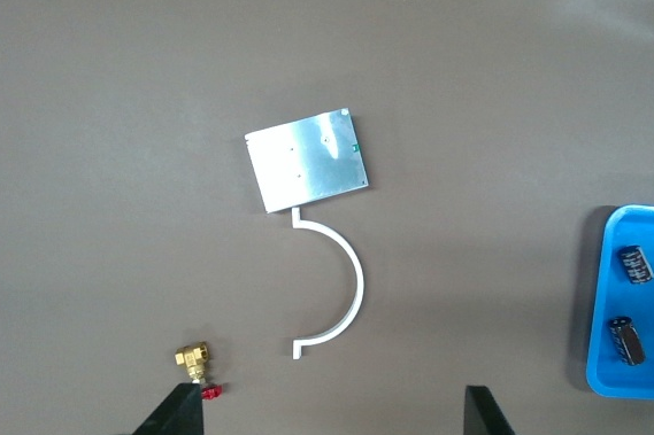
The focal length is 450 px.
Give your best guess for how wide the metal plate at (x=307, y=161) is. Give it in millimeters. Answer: Roughly 132 millimetres
